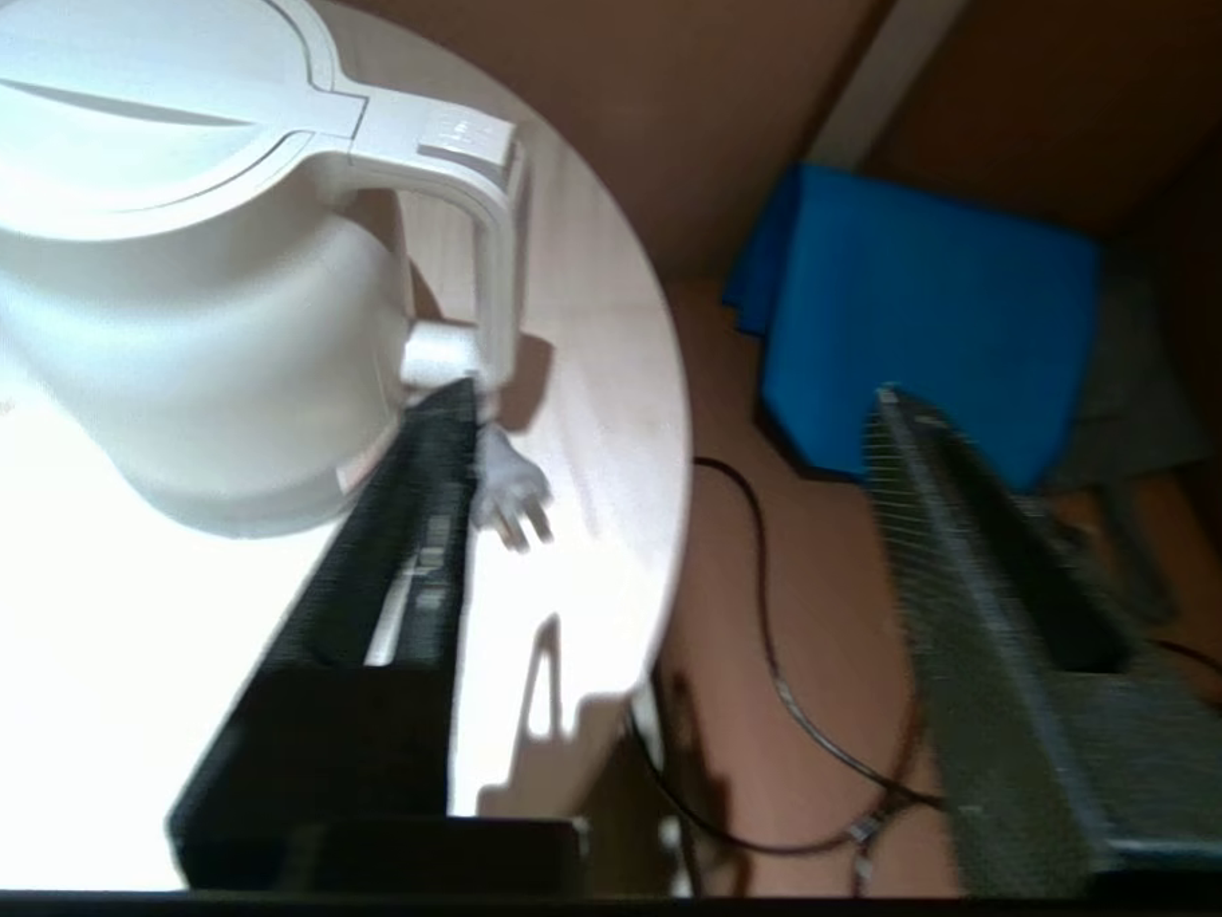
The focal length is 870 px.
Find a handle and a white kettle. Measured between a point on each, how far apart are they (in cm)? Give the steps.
Handle: at (433, 148), depth: about 23.2 cm
White kettle: at (141, 130), depth: about 22.3 cm
Difference in the image plane: about 7.4 cm
Depth difference = 23.2 - 22.3 = 0.9 cm
Distance = sqrt(difference in the image plane^2 + depth difference^2) = sqrt(7.4^2 + 0.9^2) = 7.5 cm
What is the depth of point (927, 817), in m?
0.621
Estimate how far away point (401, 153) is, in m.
0.230
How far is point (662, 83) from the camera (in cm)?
68.1
